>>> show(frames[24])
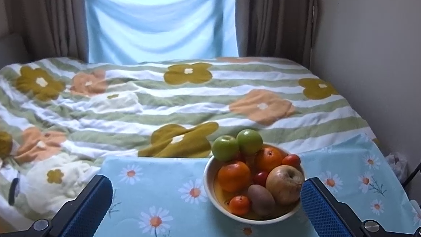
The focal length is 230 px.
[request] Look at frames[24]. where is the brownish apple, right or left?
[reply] right
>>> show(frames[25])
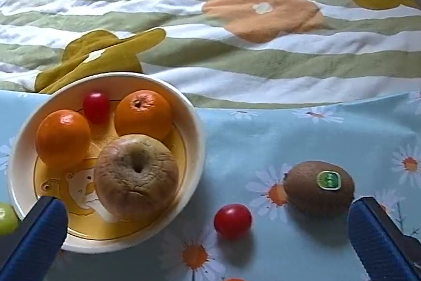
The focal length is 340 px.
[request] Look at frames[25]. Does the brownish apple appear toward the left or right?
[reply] left
